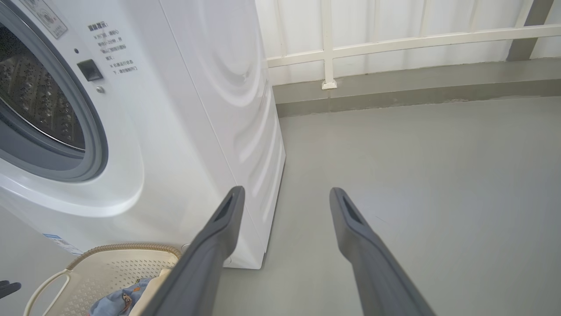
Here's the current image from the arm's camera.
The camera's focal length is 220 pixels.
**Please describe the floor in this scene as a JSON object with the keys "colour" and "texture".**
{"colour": "grey", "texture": "smooth"}

**which is nearer, the point at column 44, row 256 or the point at column 137, row 285**
the point at column 137, row 285

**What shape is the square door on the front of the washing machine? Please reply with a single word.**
Round

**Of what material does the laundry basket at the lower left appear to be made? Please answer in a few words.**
Perforated plastic

